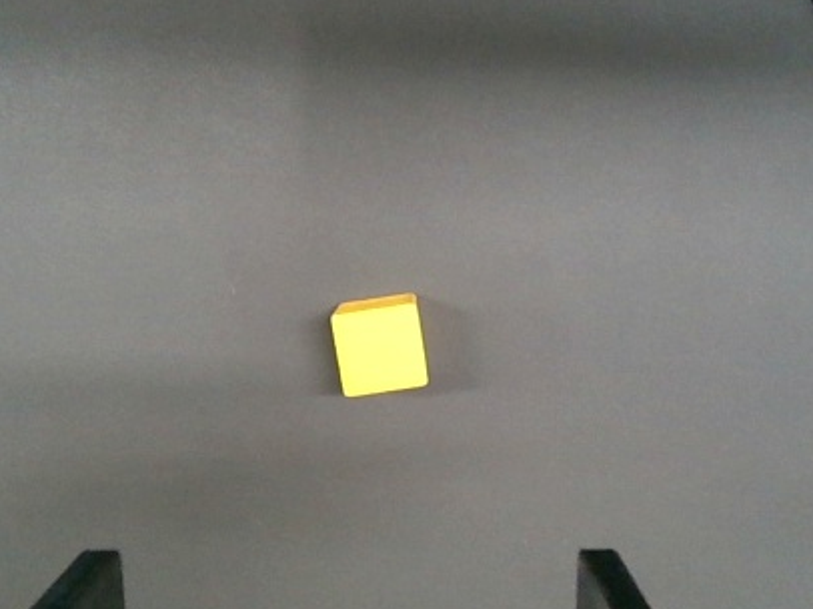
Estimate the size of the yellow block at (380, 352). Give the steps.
Real size ~ 5.4 cm
Edges: (372, 300), (386, 391)
Apparent size = sqrt((386 - 372)**2 + (391 - 300)**2) = 92 px
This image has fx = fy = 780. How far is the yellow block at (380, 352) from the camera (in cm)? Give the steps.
Distance from the camera = focal length * real size / apparent size = 780 * 5.4 / 92 = 45.8 cm
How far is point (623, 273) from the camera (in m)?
0.492
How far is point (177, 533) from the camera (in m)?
0.522
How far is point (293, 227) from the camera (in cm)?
49.3
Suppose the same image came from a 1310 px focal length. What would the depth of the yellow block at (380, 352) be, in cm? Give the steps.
Distance from the camera = focal length * real size / apparent size = 1310 * 5.4 / 92 = 76.9 cm
